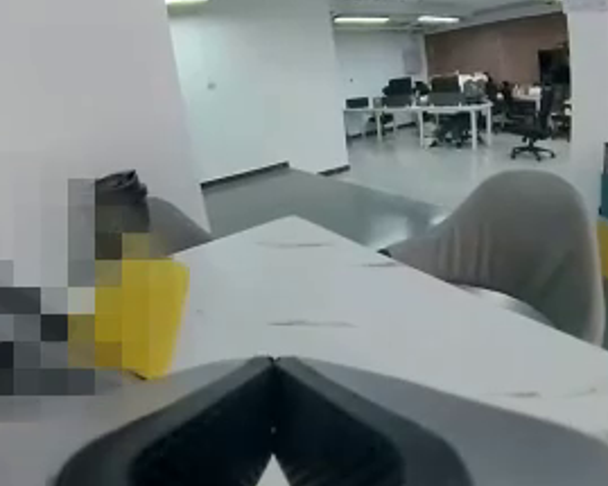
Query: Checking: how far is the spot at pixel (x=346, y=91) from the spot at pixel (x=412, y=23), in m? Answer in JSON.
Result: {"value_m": 1.692}
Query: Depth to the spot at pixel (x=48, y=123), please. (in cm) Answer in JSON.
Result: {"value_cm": 89.3}
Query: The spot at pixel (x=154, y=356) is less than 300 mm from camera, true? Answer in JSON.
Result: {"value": true}
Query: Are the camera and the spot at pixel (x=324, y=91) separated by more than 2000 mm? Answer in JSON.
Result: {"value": true}
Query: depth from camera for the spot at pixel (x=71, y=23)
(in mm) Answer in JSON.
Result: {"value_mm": 862}
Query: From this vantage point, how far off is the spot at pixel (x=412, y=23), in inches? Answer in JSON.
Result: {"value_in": 191.6}
